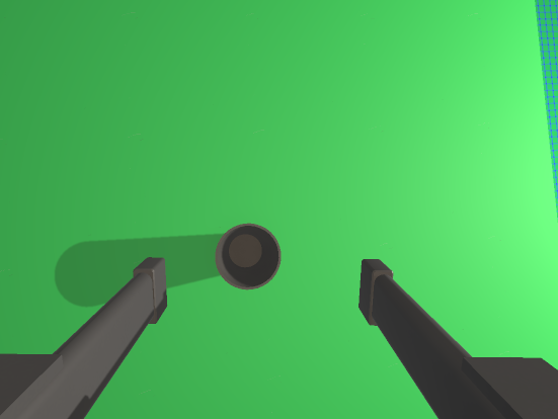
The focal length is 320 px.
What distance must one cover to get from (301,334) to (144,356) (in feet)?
0.776

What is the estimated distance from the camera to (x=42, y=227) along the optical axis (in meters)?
0.450

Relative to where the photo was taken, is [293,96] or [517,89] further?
[517,89]

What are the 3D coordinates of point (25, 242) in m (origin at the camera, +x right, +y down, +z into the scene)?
(-0.368, 0.048, 0.445)

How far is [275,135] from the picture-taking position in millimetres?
507

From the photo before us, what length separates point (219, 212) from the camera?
19.19 inches

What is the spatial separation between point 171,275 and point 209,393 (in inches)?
7.24

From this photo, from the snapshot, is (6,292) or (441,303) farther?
(441,303)

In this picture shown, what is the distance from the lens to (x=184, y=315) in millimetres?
471

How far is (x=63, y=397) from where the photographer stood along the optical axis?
68 mm

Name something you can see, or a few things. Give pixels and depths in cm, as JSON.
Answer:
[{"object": "cup", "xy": [247, 256], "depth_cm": 48.6}]

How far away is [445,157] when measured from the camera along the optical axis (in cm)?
54.6

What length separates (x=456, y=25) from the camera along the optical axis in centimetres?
56.3

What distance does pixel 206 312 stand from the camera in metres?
0.476

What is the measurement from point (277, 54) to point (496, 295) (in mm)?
534

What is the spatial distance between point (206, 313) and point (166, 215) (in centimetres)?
16.0

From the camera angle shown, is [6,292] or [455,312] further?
[455,312]

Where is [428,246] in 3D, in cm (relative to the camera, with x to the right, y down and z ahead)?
(24.3, 6.0, 53.2)
